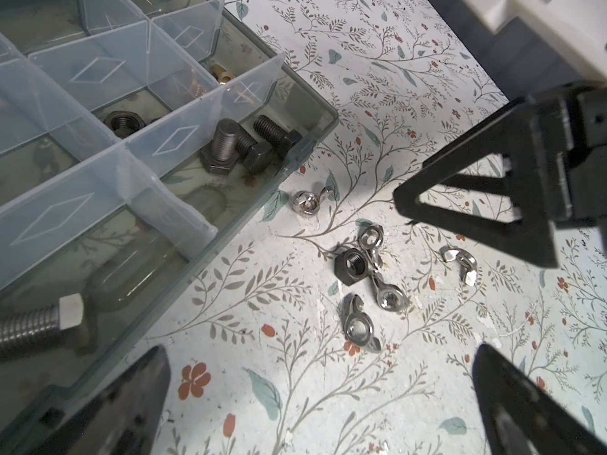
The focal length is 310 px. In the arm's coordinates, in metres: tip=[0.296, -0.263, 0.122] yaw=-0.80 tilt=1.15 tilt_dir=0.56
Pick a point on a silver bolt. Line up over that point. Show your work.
Silver bolt: at (11, 331)
Where the gripper would land: (239, 391)
Offset right in the picture ≈ -0.105 m
Offset up in the picture ≈ 0.015 m
Picture right, in the arm's axes = (cos(yaw), sin(yaw)) = (cos(-0.80), sin(-0.80)) = (0.697, -0.717)
Picture up, in the arm's axes = (-sin(yaw), cos(yaw)) = (0.717, 0.697)
Move = offset right * picture right + offset up * picture up = -0.105 * (0.697, -0.717) + 0.015 * (0.717, 0.697) = (-0.062, 0.086) m
Target = tip + move = (0.296, -0.263) + (-0.062, 0.086) = (0.234, -0.177) m
Distance to move = sqrt((-0.062)^2 + 0.086^2) = 0.106 m
Lined up to begin with (within 0.02 m)? 0.106 >= 0.02, so no
